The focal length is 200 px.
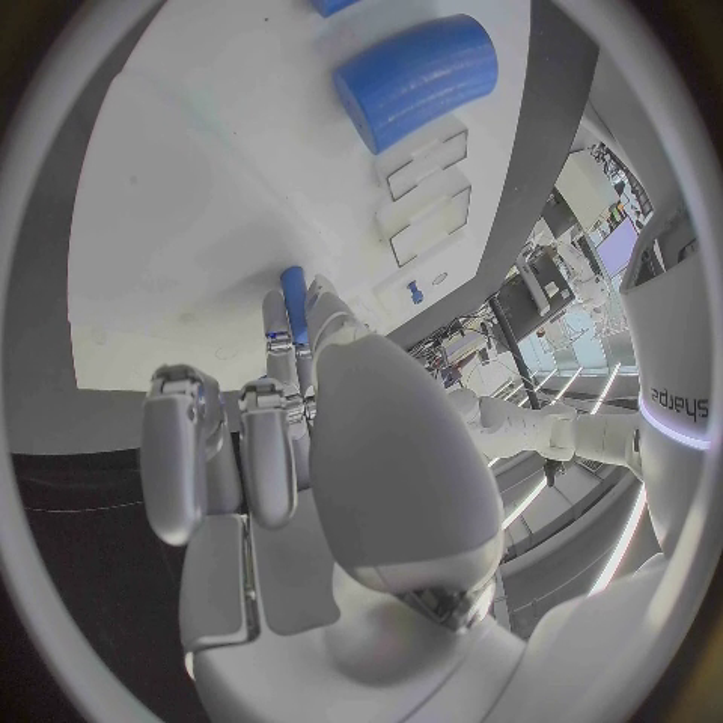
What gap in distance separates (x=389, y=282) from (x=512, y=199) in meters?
0.175

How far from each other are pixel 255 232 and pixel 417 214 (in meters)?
0.102

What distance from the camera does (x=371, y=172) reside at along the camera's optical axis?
96 millimetres

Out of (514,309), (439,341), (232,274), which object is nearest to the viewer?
(232,274)

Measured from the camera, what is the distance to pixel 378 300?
23.2 centimetres

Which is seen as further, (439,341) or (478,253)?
(439,341)

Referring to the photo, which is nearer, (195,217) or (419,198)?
(195,217)

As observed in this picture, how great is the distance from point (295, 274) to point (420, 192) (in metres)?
0.091

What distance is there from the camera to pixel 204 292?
105 mm

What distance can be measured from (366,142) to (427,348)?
0.636m

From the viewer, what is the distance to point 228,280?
0.109 meters

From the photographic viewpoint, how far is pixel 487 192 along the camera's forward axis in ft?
0.454

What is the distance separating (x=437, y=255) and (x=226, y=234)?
196 millimetres

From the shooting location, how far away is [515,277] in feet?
3.546

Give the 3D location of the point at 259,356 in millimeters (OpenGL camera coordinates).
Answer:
(-110, 5, -220)

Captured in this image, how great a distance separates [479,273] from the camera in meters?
0.325

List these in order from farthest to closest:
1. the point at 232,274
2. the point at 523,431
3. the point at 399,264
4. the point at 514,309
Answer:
the point at 514,309 > the point at 523,431 > the point at 399,264 > the point at 232,274

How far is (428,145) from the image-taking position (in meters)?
0.087

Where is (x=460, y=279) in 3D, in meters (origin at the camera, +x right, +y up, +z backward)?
(0.171, 0.106, -0.293)

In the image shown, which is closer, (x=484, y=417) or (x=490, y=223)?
(x=490, y=223)

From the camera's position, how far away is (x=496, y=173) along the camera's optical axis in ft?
0.396

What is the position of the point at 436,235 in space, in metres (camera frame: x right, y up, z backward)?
(0.065, 0.080, -0.142)

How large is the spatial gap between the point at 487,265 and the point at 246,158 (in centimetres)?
38.4
